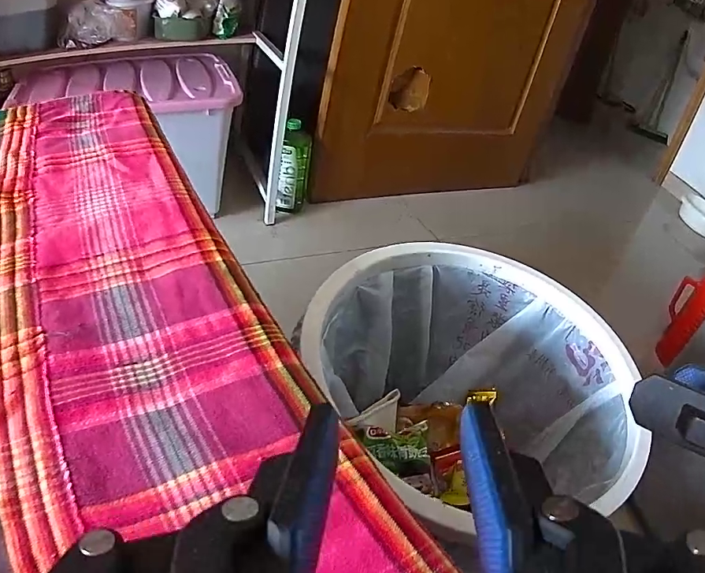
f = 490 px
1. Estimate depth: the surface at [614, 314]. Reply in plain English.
The distance from the camera to the surface at [614, 314] is 117.8 centimetres.
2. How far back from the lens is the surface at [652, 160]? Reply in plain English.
Seen from the camera, the surface at [652, 160] lies at a depth of 246.2 centimetres.
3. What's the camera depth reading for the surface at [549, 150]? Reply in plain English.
The range from the camera to the surface at [549, 150] is 202.2 centimetres.
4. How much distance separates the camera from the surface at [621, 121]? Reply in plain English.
Measured from the camera, the surface at [621, 121] is 279.9 centimetres away.
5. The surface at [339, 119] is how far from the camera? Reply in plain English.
The estimated depth of the surface at [339, 119] from the camera is 113.9 centimetres.
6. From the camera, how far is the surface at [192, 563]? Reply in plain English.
As far as I can tell, the surface at [192, 563] is 6.2 centimetres from the camera.
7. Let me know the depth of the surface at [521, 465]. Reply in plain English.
In this image, the depth of the surface at [521, 465] is roughly 9.0 centimetres.
